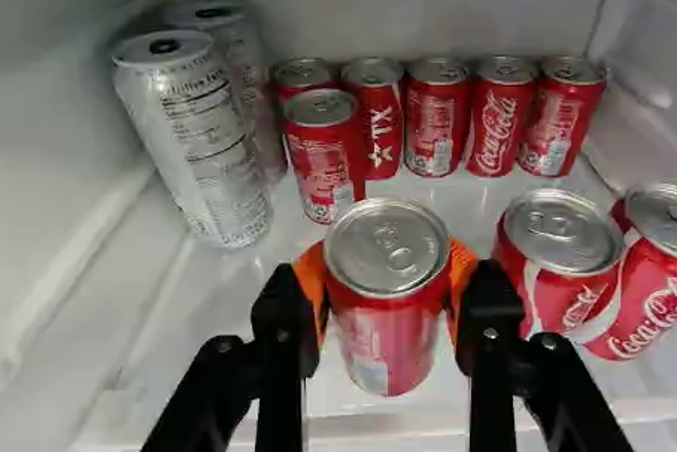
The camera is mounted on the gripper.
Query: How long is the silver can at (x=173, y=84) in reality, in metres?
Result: It's 0.160 m long.
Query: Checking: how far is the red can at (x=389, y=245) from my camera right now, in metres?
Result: The camera is 0.133 m from the red can at (x=389, y=245).
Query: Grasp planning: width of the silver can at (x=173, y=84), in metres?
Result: 0.063 m, roughly.
